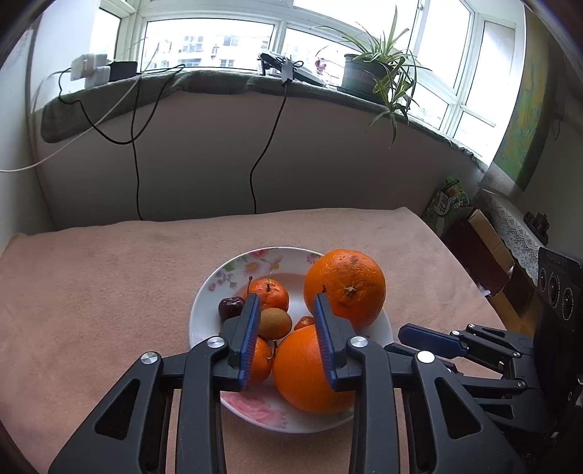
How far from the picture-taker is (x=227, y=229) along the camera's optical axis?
0.292 metres

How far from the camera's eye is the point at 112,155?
28.5cm

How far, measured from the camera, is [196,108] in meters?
0.302

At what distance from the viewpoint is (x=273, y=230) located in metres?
0.307

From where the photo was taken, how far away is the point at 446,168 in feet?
2.066

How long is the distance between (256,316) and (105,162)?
0.408m

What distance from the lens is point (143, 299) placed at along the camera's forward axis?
0.618 ft

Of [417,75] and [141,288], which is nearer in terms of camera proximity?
[141,288]

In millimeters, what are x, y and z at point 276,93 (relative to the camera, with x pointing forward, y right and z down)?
(333, -18, -263)

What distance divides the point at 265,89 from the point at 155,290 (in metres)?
0.352

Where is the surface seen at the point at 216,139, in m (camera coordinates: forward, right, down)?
(0.350, -0.123, -0.181)

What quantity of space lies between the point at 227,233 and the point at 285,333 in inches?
6.57

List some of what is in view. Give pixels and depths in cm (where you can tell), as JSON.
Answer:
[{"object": "bag", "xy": [448, 201], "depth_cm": 65.7}, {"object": "pink cloth", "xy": [109, 292], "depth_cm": 18.0}, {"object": "small brown fruit", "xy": [275, 323], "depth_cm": 16.1}, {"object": "white flowered plate", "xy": [204, 321], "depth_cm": 16.6}, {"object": "potted plant", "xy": [368, 73]}, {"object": "dark cherry", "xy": [230, 306], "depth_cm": 17.3}]

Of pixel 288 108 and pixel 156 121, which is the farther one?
pixel 288 108

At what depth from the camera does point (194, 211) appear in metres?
0.427

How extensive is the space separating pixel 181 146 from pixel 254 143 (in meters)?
0.133

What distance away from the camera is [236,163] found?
0.393 metres

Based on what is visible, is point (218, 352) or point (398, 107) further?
point (398, 107)
